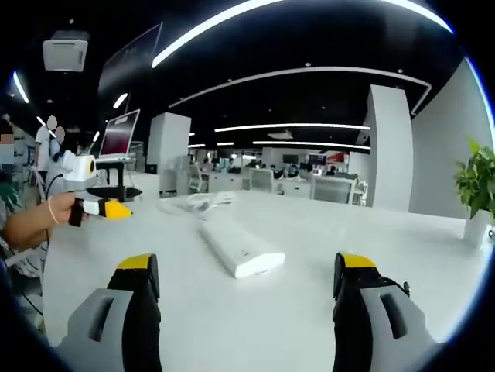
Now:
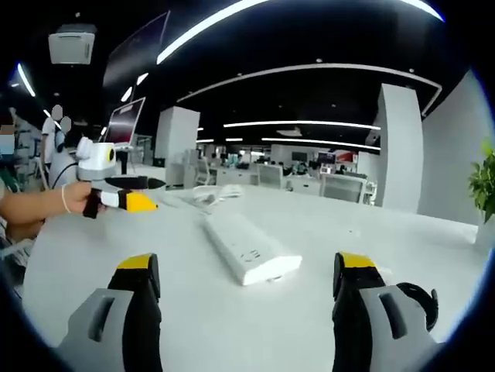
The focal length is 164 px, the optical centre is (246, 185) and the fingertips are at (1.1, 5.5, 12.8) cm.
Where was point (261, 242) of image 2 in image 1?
[251, 243]
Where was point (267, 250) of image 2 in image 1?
[256, 249]
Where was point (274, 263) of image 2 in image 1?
[261, 259]
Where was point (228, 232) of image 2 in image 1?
[222, 235]
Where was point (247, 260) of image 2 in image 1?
[238, 257]
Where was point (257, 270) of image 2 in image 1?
[246, 265]
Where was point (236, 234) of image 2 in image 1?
[229, 237]
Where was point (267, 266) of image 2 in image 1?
[254, 261]
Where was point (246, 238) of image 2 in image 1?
[238, 240]
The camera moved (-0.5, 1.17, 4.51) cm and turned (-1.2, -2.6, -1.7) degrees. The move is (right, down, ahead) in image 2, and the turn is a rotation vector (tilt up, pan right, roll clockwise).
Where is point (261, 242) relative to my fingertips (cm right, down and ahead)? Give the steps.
Same point in image 1: (251, 243)
Lens distortion: small
With the camera's turn undone = (251, 243) rotated by (1.2, 2.6, 1.7) degrees = (257, 240)
Disparity in x = 257 - 261 = -4 px, too small to triangulate
Depth by eye: about 24.1 cm
Right of the camera: about 2.4 cm
Down from the camera: about 8.8 cm
Offset = (right, down, depth) - fingertips = (2.4, 8.8, 24.1) - (1.1, 5.5, 12.8) = (1.3, 3.3, 11.3) cm
Between the fingers? no
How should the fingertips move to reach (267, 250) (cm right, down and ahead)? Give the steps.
Same point in image 1: (256, 249)
Lens distortion: small
With the camera's turn undone = (256, 249) rotated by (1.2, 2.6, 1.7) degrees = (262, 246)
Disparity in x = 262 - 267 = -5 px, too small to triangulate
Depth by eye: about 21.7 cm
Right of the camera: about 3.0 cm
Down from the camera: about 9.2 cm
Offset = (right, down, depth) - fingertips = (3.0, 9.2, 21.7) - (1.1, 5.5, 12.8) = (1.9, 3.7, 8.9) cm
Between the fingers? no
